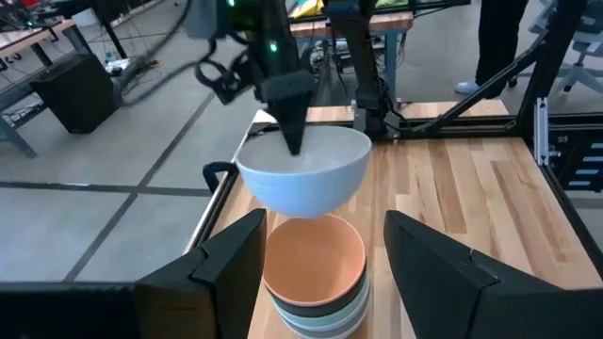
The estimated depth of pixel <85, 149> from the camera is 279.4cm.
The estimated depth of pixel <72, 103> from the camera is 279.7cm.
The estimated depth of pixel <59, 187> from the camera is 239.7cm.
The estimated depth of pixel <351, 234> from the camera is 44.1cm.
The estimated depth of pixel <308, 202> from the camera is 28.4cm.
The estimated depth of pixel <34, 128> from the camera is 324.8cm.
